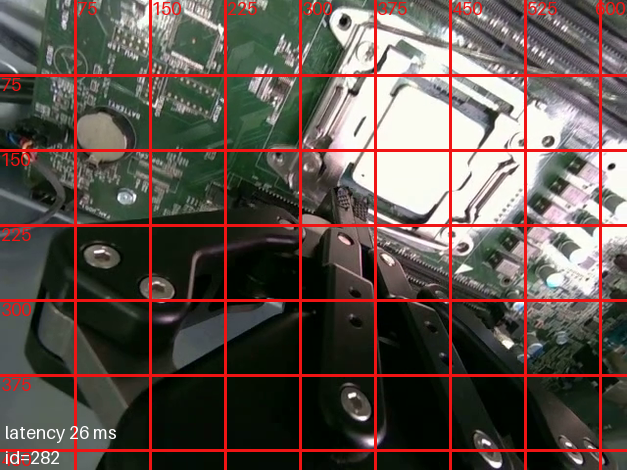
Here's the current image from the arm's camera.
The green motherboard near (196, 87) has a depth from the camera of 0.148 meters.
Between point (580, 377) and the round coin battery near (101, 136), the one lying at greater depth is point (580, 377).
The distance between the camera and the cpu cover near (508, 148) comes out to 0.152 meters.
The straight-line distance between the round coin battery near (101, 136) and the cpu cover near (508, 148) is 0.160 meters.
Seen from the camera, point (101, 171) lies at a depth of 0.164 meters.
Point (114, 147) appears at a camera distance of 0.153 meters.
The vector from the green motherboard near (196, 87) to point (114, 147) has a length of 0.041 meters.
